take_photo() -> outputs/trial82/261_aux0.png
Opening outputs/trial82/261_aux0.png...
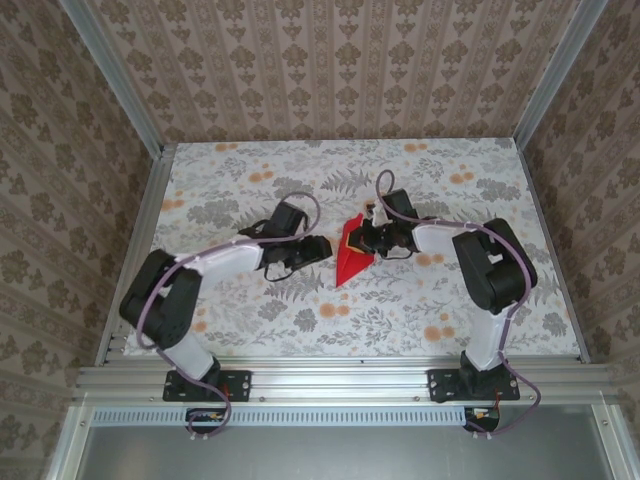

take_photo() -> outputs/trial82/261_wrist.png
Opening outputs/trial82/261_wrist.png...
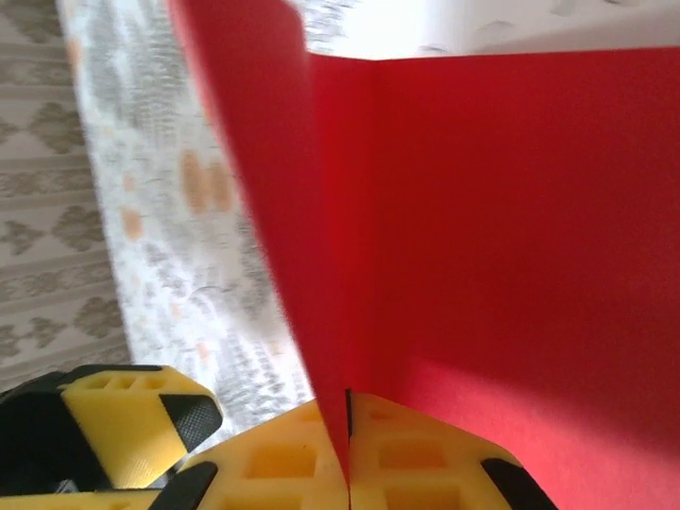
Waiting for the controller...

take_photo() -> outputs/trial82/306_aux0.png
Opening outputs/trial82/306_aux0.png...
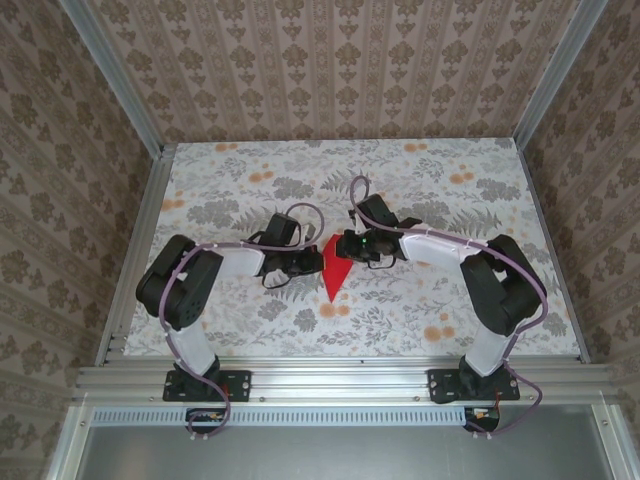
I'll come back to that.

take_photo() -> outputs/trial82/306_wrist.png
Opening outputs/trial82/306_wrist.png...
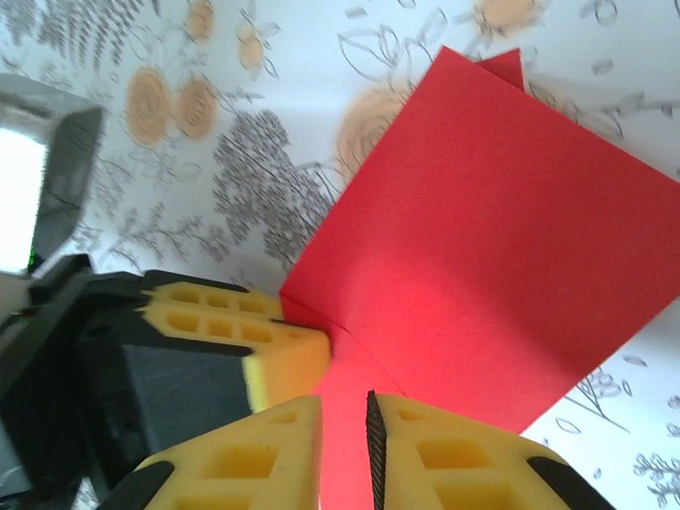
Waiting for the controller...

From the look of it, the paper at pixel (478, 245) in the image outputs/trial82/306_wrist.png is 12.4 cm from the camera.
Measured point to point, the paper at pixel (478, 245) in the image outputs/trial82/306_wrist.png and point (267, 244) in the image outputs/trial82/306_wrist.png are 9.3 cm apart.
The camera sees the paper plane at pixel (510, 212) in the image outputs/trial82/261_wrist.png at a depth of 9.1 cm.
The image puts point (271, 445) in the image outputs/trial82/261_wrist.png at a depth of 6.9 cm.
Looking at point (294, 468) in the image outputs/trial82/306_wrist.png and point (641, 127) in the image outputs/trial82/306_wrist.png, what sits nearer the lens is point (294, 468) in the image outputs/trial82/306_wrist.png.
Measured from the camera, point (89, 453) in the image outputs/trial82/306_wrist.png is 12.3 cm away.
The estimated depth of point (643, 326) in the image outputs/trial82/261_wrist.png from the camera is 7.8 cm.
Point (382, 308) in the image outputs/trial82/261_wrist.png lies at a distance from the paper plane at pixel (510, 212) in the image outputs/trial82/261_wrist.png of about 4.6 cm.
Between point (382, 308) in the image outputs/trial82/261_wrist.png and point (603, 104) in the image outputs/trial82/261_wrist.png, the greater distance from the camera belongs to point (382, 308) in the image outputs/trial82/261_wrist.png.
